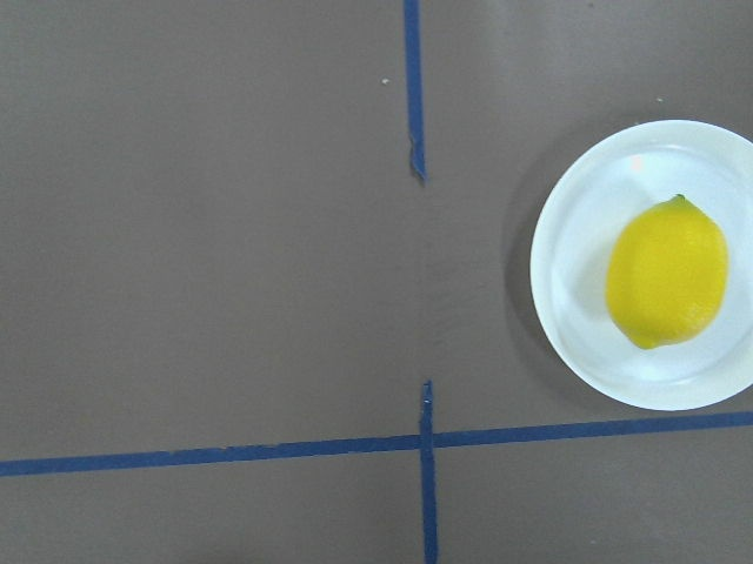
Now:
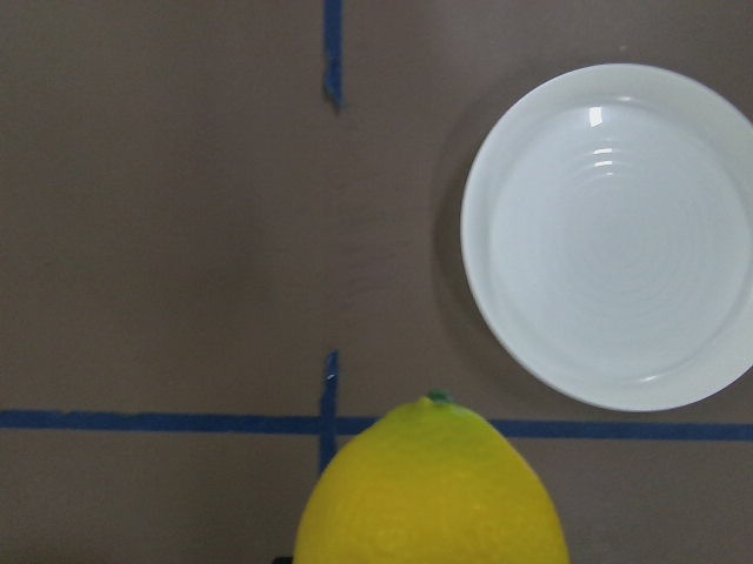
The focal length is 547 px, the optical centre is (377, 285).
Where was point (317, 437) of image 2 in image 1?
[418, 451]
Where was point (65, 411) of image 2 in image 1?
[221, 443]
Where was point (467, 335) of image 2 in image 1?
[536, 358]
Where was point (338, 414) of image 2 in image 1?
[434, 431]
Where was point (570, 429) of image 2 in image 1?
[624, 427]
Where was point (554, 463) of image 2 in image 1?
[612, 455]
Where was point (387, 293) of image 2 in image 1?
[469, 329]
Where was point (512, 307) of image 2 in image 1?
[573, 333]
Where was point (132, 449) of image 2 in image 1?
[276, 468]
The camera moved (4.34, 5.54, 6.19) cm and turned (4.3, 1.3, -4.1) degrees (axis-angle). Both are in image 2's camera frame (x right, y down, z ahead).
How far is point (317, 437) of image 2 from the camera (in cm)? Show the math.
In image 1: (418, 451)
Lens distortion: small
With the camera's turn undone = (418, 451) rotated by (-4.3, -1.3, 4.1) degrees = (393, 499)
Disparity in x = 393 − 317 = 76 px
Pixels from centre = 393 − 377 = 16 px
Depth = (focal length × move right − pixels from centre × move ahead) ÷ disparity = (547 × 4.34 − 16 × 6.19) ÷ 76 = (2373.98 − 99.04) ÷ 76 = 2274.94 ÷ 76 = 29.9 cm
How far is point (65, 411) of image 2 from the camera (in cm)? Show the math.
In image 1: (221, 443)
Lens distortion: small
With the camera's turn undone = (221, 443) rotated by (-4.3, -1.3, 4.1) degrees = (191, 477)
Disparity in x = 191 − 65 = 126 px
Pixels from centre = 191 − 377 = -186 px
Depth = (focal length × move right − pixels from centre × move ahead) ÷ disparity = (547 × 4.34 − (-186) × 6.19) ÷ 126 = (2373.98 − (-1151.34)) ÷ 126 = 3525.32 ÷ 126 = 28.0 cm
